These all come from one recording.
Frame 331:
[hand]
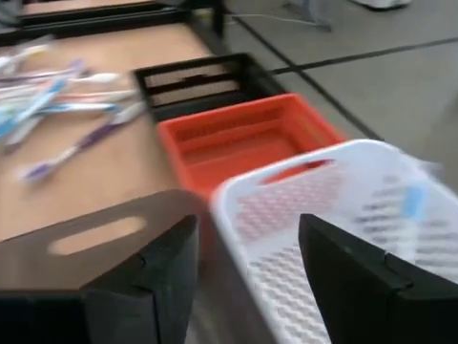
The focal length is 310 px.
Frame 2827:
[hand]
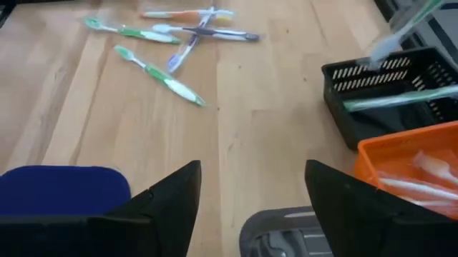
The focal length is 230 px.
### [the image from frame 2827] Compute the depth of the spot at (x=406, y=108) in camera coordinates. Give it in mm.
311 millimeters

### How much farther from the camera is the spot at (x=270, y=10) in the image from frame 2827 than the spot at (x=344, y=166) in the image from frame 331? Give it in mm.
189 millimeters

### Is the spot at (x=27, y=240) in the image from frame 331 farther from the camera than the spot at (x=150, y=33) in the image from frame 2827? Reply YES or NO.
NO

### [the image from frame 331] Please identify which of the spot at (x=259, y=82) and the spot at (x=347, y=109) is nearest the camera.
The spot at (x=259, y=82)

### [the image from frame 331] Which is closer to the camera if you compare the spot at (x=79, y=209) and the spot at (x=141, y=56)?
The spot at (x=79, y=209)

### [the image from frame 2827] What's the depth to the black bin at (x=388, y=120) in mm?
302 millimeters

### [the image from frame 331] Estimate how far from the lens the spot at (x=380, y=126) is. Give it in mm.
1821 millimeters

